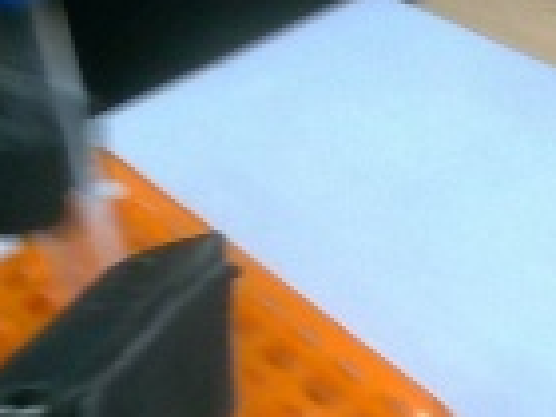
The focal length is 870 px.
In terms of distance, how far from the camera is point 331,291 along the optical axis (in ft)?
1.23

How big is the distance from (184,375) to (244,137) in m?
0.42

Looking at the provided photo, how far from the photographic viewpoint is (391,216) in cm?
40.7

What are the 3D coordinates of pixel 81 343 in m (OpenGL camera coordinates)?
(-0.015, -0.011, -0.073)

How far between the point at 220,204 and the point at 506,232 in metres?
0.15

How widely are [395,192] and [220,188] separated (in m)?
0.09

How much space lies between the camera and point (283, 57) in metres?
0.56

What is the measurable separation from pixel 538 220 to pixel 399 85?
0.499ft

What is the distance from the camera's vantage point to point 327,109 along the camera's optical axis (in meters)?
0.50

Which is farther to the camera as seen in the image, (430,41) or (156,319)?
(430,41)

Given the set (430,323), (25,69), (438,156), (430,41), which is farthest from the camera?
(430,41)

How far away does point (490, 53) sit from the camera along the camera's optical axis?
0.50 metres

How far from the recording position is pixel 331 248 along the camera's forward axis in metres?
0.40

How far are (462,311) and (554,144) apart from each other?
0.12m

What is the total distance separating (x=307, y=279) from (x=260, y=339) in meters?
0.10

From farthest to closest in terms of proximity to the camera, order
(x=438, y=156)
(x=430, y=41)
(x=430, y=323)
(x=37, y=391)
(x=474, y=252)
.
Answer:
(x=430, y=41) > (x=438, y=156) > (x=474, y=252) > (x=430, y=323) > (x=37, y=391)

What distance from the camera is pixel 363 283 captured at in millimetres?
373

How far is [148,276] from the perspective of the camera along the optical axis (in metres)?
0.08

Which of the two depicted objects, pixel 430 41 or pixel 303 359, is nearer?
pixel 303 359

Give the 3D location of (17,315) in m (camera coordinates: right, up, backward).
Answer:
(-0.090, -0.039, -0.334)

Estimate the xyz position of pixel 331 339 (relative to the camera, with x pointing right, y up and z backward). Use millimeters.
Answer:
(18, -43, -282)

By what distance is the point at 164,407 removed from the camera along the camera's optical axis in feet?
0.25

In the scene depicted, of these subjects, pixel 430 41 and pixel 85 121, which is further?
pixel 430 41
